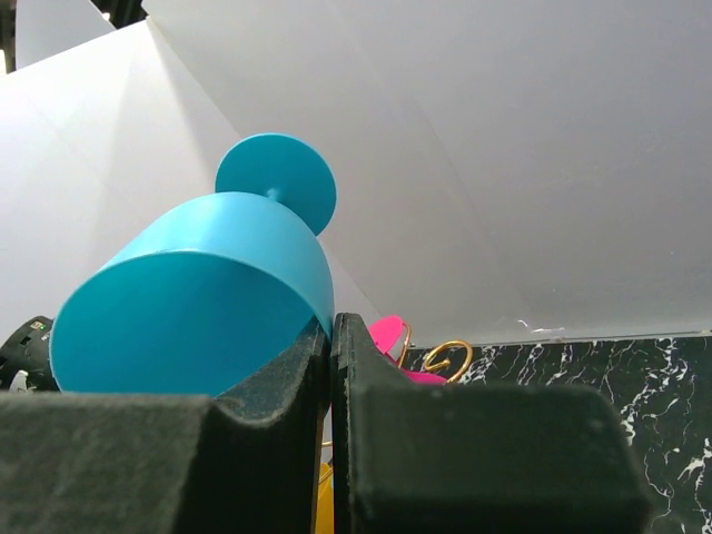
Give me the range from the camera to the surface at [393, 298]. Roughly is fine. 106 cm
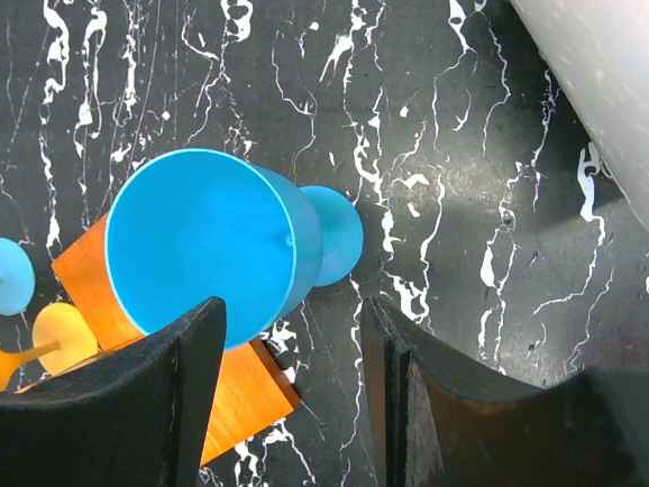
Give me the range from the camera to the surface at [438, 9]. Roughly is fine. 30 cm
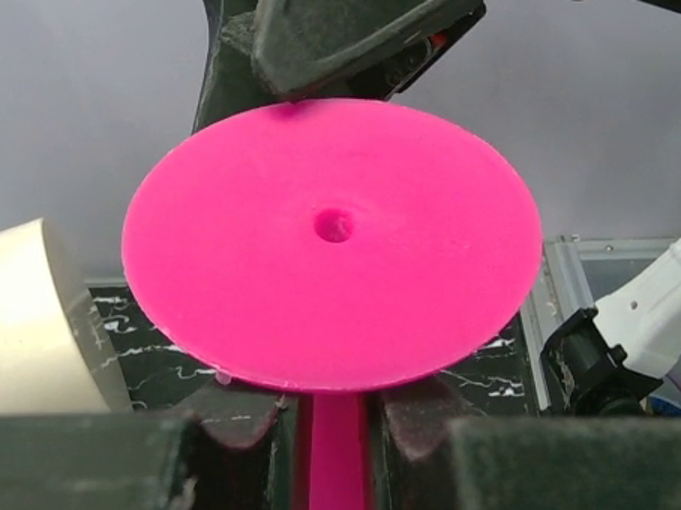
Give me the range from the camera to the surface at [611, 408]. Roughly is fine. 48 cm
